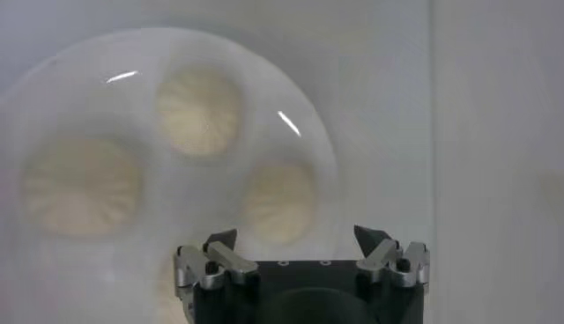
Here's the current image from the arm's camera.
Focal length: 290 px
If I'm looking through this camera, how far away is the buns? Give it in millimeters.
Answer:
283 millimeters
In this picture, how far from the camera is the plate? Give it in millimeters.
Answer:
239 millimeters
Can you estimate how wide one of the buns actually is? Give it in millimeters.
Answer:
79 millimeters
